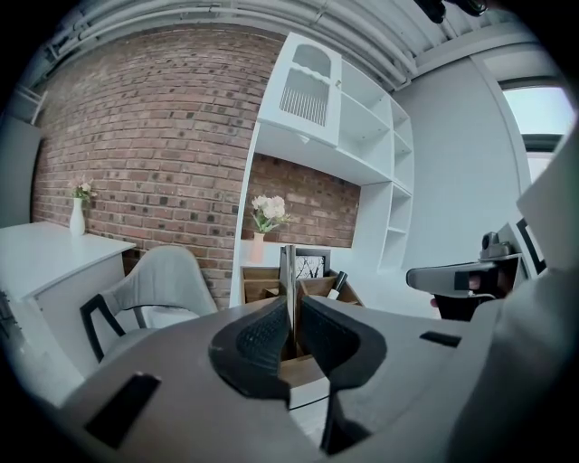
**Question:** I'd like the distance from the camera to the container near [318, 288].
**Answer:** 0.236 meters from the camera.

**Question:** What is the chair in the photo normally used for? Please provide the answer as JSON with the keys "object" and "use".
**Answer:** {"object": "chair", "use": "sitting on"}

**Question:** What's the camera's distance to the point at [216, 133]?
**Answer:** About 0.567 meters from the camera.

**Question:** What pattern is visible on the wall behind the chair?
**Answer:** The wall shows a pattern of rows of bricks separated by mortar lines.

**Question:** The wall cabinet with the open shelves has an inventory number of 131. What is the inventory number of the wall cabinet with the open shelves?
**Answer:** Inventory number 131.

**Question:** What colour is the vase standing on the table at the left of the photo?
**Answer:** The vase on the table at the left is white.

